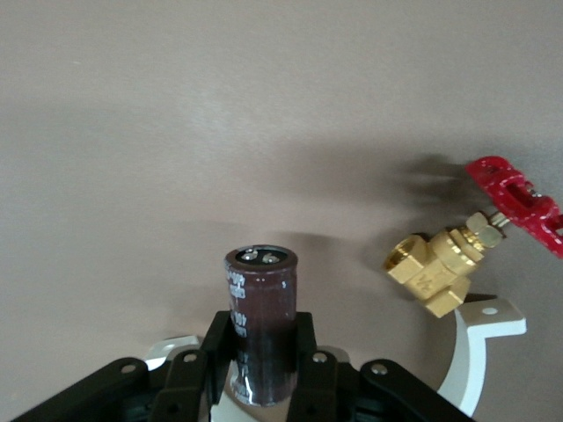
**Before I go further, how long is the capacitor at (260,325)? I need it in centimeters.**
roughly 6.6 centimeters

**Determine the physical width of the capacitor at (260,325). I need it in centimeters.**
roughly 2.5 centimeters

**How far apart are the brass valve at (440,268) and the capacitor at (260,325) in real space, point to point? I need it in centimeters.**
roughly 8.6 centimeters

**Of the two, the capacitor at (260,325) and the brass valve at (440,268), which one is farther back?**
the brass valve

